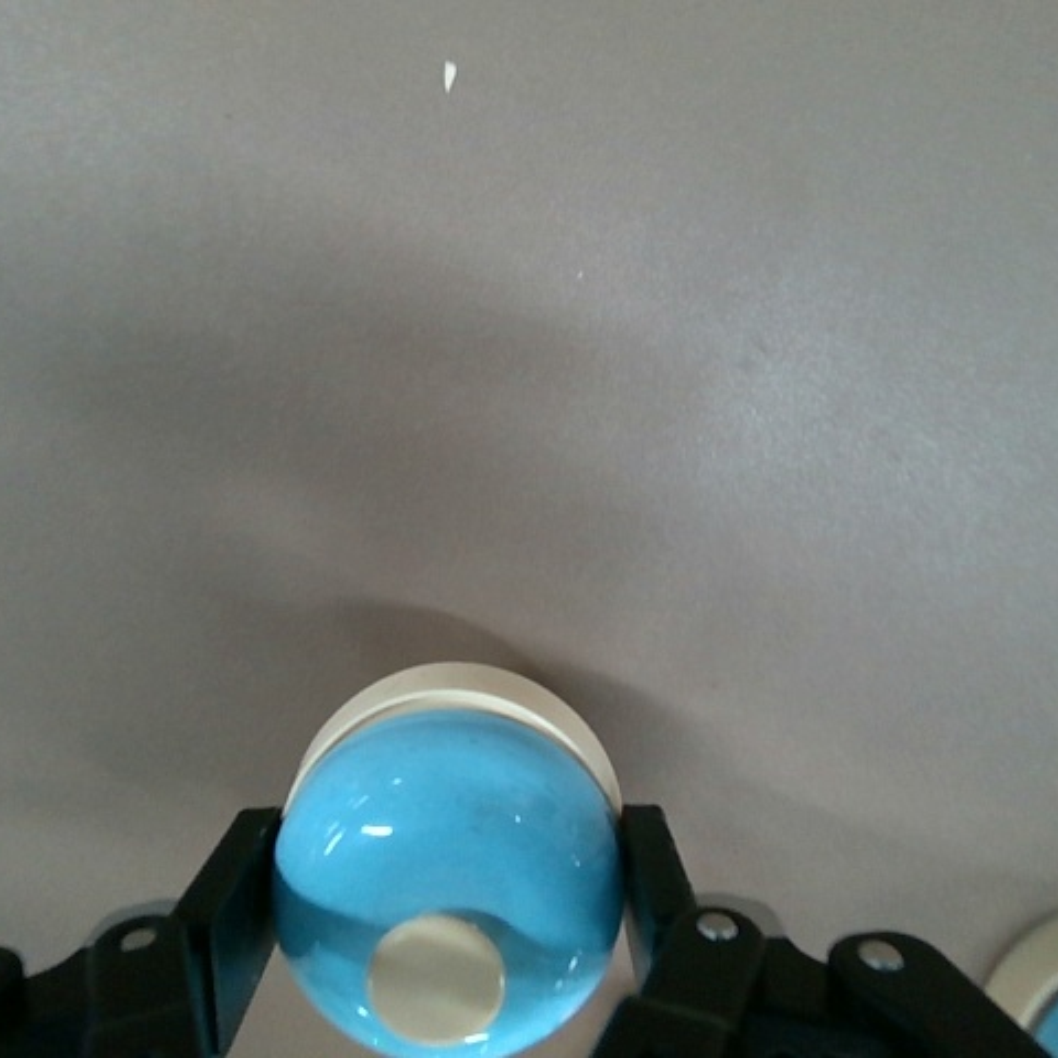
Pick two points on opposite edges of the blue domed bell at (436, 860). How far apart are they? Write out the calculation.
True size ≈ 5.3 cm
Opposite edges: (274, 860), (620, 860)
Size in pixels = 620 - 274 = 346 px
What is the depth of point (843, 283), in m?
0.17
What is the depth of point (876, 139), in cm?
16.3
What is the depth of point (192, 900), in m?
0.12
